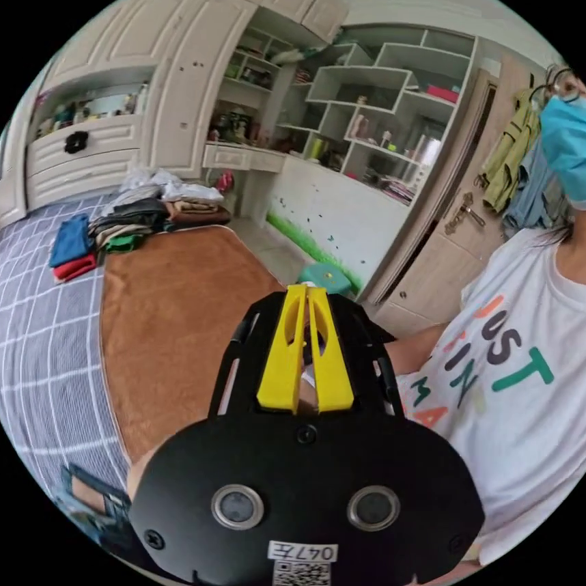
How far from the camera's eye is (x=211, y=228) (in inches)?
43.89

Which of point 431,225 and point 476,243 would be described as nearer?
point 476,243

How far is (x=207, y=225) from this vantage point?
1.12 meters

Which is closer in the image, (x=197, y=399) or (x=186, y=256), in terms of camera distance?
(x=197, y=399)

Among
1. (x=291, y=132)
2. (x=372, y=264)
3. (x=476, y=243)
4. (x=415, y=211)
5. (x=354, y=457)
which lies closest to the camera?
(x=354, y=457)

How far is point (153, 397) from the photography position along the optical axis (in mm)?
398

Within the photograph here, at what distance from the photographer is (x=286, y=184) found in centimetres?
211.1

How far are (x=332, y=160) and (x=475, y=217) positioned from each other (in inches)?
61.61

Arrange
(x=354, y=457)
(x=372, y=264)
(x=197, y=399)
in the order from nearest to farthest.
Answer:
(x=354, y=457), (x=197, y=399), (x=372, y=264)

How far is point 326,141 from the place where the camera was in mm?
1747

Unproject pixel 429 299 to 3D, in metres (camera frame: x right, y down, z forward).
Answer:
(0.958, 0.053, 1.145)

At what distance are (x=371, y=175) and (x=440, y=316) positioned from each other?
4.486ft

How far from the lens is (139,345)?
1.602ft

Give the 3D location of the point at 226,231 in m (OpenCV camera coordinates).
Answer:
(-0.420, -0.376, 1.129)

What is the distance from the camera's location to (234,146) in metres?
1.50

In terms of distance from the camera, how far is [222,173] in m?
1.62

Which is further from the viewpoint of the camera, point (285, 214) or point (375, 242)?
point (285, 214)

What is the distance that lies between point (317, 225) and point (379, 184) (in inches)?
30.13

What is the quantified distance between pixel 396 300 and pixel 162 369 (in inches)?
55.27

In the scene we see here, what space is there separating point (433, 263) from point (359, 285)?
0.82m

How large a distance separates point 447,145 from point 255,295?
1.73 m

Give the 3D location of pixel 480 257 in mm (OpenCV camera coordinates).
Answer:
(1224, -227, 866)

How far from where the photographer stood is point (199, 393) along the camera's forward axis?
1.492 ft
